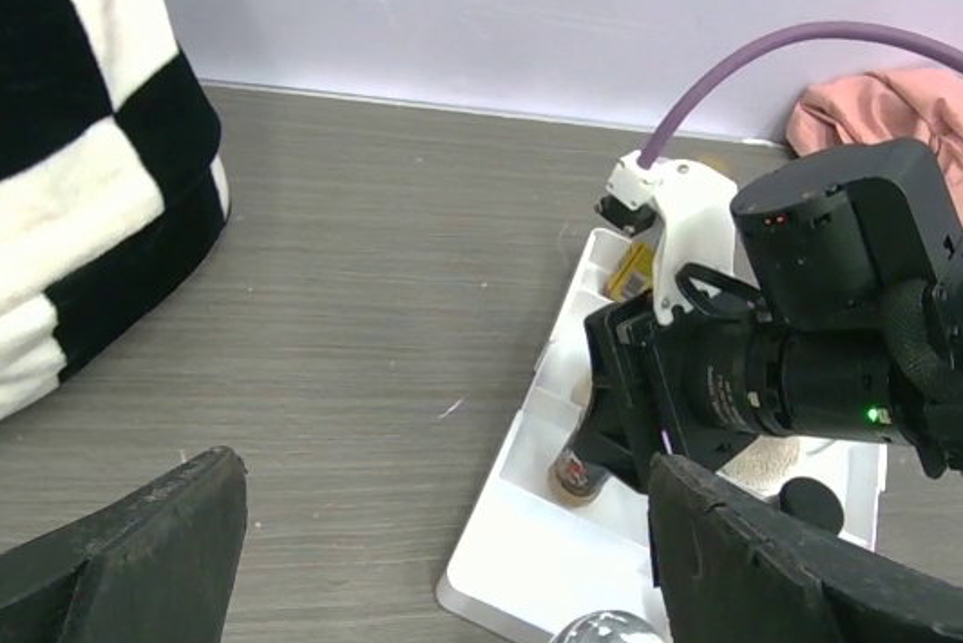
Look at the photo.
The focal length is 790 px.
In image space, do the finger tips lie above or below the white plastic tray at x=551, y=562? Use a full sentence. In the picture, the finger tips are above the white plastic tray at x=551, y=562.
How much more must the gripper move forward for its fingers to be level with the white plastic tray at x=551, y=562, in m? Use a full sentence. Ignoring sideways offset, the white plastic tray at x=551, y=562 is ahead of the fingertips along the approach axis by 0.16 metres.
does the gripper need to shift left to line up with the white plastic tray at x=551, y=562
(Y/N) N
